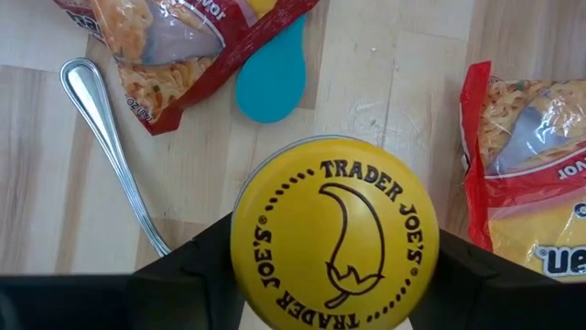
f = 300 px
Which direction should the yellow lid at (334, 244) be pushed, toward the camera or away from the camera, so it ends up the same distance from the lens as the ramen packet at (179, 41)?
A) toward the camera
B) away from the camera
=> B)
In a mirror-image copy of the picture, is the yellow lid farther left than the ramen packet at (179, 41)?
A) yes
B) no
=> A)
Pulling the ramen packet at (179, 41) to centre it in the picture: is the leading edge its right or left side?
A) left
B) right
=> B)
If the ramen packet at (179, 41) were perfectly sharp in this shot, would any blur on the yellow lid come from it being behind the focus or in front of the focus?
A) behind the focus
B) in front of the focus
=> B)
